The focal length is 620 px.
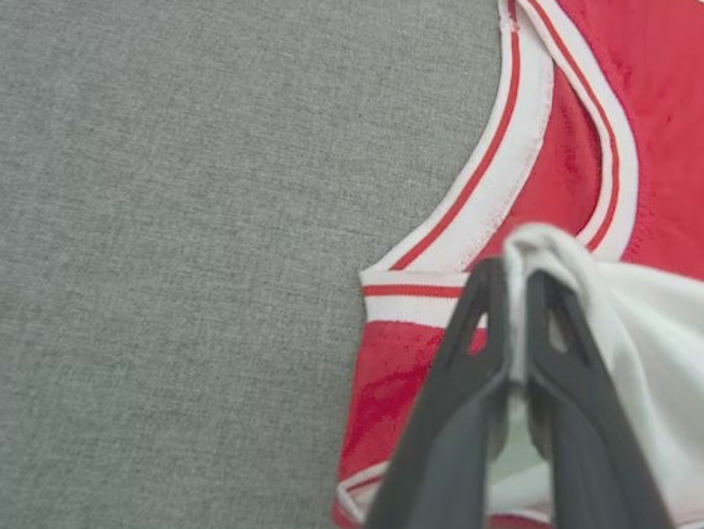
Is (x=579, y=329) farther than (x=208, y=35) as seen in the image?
No

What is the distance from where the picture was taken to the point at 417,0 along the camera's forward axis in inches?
9.94

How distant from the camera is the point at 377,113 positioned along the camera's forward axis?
0.735 feet

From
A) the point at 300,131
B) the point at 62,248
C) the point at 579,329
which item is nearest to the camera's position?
the point at 579,329

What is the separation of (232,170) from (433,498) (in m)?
0.162

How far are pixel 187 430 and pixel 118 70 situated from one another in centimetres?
12.4

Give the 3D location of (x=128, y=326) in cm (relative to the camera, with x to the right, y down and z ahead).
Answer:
(-6.0, 1.7, 18.7)

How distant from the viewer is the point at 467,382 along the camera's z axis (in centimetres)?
7.5

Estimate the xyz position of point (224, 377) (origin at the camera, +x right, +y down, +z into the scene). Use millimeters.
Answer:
(-34, 31, 183)

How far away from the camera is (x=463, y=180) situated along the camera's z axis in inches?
8.39

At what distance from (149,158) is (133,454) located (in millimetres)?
89

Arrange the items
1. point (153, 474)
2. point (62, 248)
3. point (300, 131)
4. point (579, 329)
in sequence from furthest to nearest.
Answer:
point (300, 131) → point (62, 248) → point (153, 474) → point (579, 329)

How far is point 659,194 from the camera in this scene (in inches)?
8.52

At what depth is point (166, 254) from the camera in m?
0.196

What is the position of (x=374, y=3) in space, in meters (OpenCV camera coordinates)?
(0.009, -0.107, 0.249)

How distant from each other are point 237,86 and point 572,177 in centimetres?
12.4

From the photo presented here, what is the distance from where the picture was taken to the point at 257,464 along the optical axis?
0.575 feet

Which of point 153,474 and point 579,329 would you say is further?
point 153,474

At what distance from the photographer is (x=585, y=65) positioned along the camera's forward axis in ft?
0.784

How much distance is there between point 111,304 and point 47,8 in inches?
4.61

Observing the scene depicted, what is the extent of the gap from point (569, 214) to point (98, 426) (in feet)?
0.512

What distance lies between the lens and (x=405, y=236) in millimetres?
203

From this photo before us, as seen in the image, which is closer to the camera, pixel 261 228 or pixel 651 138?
pixel 261 228
